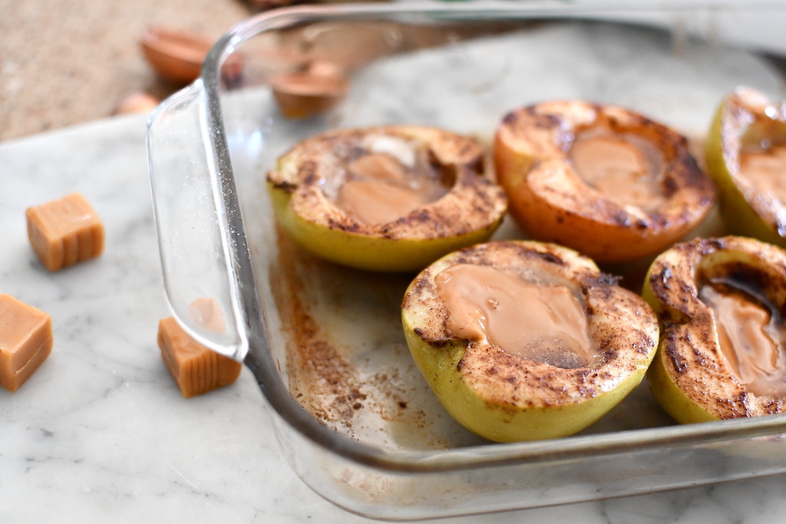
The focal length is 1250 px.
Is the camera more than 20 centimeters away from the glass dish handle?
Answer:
Yes
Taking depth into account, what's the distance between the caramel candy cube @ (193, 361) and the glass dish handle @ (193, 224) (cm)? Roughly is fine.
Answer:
4
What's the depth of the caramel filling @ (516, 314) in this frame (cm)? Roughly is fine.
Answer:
36
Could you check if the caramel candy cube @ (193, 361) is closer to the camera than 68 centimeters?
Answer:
Yes
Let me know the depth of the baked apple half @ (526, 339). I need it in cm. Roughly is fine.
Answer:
36
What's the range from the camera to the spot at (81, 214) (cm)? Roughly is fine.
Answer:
40
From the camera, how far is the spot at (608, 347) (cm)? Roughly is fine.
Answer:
35
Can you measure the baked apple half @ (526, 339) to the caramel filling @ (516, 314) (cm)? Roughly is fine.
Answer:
1
